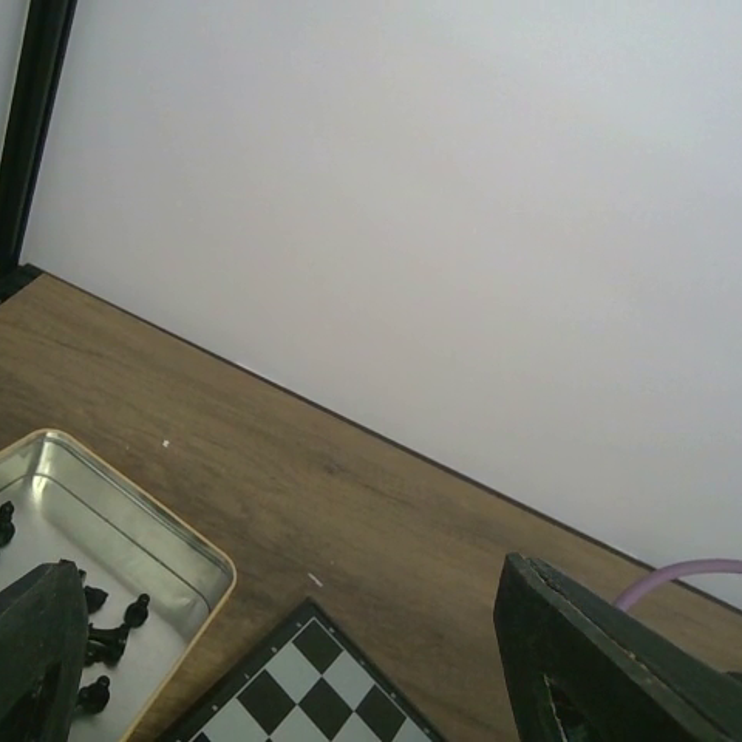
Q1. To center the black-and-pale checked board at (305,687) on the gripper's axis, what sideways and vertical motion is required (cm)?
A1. Go 1.0 cm right and 30.1 cm down.

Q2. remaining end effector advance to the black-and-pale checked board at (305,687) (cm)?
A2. That'd be 21.8 cm.

